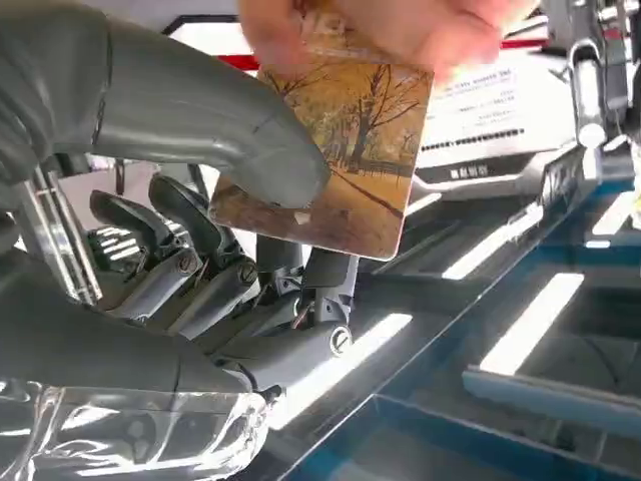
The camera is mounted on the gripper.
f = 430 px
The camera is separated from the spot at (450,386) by 2515 millimeters.
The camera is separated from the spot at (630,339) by 2639 millimeters.
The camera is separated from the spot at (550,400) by 2079 millimeters.
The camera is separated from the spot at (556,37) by 2621 millimeters.
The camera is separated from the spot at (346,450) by 2192 millimeters.
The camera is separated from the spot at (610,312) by 2911 millimeters.
